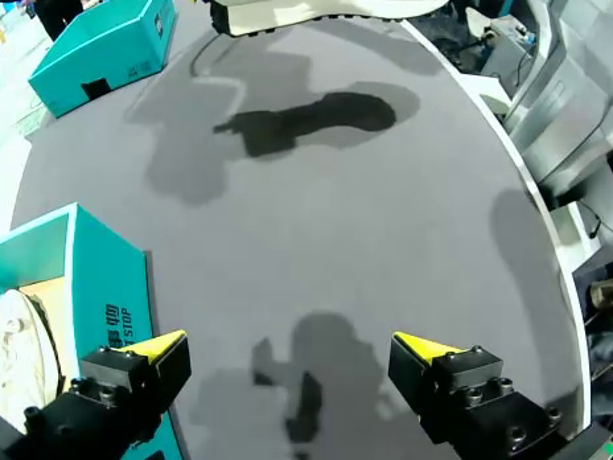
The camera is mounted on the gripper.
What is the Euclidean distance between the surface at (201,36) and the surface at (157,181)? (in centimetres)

around 42.6 centimetres

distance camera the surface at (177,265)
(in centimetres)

around 30.9 centimetres

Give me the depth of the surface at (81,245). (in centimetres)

around 18.1 centimetres

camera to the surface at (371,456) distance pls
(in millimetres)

around 230 millimetres

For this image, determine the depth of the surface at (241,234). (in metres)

around 0.327 metres

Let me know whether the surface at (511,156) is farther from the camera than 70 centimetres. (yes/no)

no

